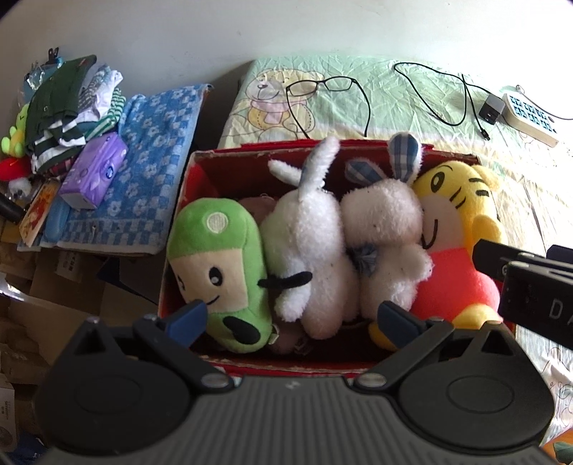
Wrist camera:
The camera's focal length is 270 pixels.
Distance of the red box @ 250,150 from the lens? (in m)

0.235 m.

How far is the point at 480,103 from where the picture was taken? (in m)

0.414 m.

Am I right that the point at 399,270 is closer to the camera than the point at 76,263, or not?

Yes.

